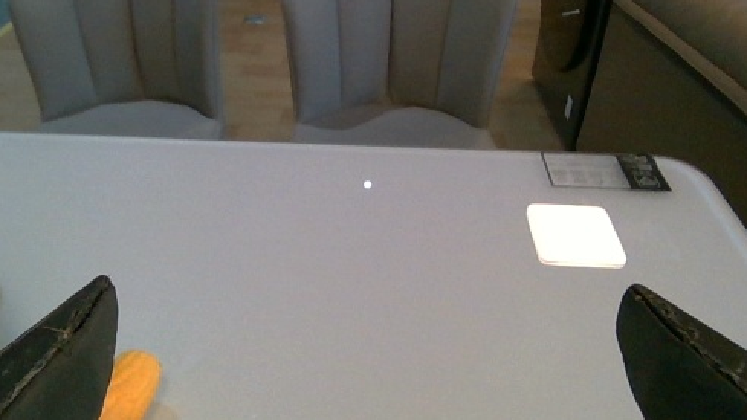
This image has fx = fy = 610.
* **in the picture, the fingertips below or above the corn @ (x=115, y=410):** above
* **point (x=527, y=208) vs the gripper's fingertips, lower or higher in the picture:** higher
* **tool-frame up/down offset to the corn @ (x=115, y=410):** down: 0.290 metres
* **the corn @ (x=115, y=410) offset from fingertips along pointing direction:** 0.205 metres
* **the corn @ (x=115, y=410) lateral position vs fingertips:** left: 0.150 metres
